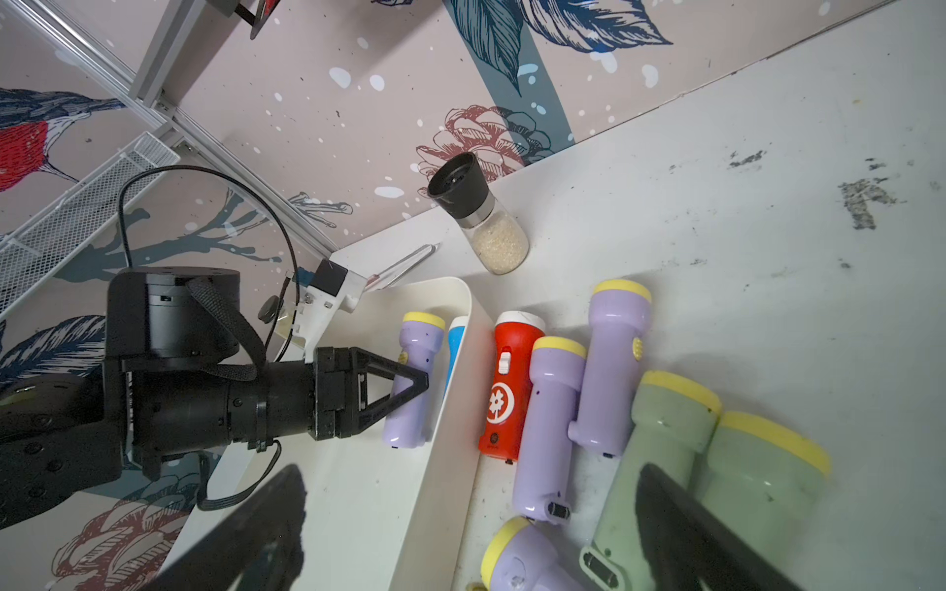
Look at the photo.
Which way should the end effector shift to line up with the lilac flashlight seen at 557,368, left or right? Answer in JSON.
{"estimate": "right"}
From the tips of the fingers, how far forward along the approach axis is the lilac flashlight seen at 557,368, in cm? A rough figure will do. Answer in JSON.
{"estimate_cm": 14}
